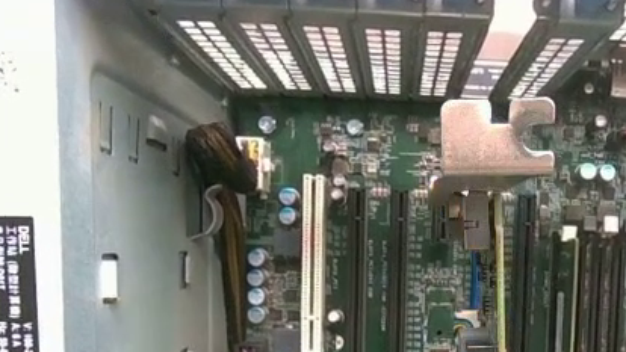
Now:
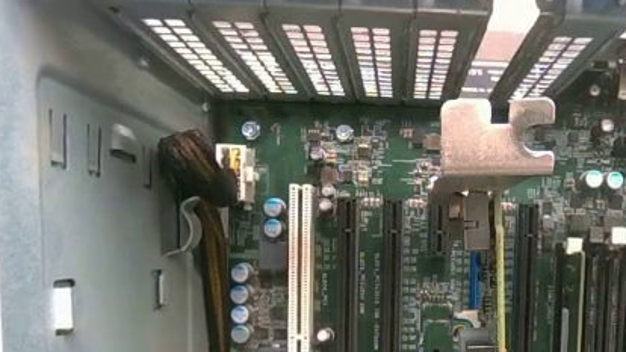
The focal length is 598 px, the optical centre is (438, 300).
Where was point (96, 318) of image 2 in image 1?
[134, 290]
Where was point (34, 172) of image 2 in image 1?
[88, 157]
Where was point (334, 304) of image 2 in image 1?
[344, 288]
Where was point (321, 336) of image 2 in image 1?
[332, 317]
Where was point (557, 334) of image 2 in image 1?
[552, 317]
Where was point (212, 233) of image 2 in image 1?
[231, 219]
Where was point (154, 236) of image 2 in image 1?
[181, 220]
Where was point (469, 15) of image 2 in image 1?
[473, 19]
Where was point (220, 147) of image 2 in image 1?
[239, 139]
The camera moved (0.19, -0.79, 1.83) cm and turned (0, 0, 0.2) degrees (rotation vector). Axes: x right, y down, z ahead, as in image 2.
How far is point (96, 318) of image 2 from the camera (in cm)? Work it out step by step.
Same point in image 1: (134, 290)
Lens distortion: small
Corrected for the turn = (134, 290) rotated by (0, 0, -0.2) degrees = (134, 291)
Parallax in x = 134 − 96 = 38 px
Pixels from centre = 134 − 438 = -304 px
Depth = (focal length × move right − pixels from centre × move ahead) ÷ parallax = (598 × 0.19 − (-304) × 1.83) ÷ 38 = (113.62 − (-556.32)) ÷ 38 = 669.94 ÷ 38 = 17.6 cm
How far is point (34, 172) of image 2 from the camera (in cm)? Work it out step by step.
Same point in image 1: (88, 157)
Lens distortion: too large to triangulate
Depth by eye ≈ 14.0 cm
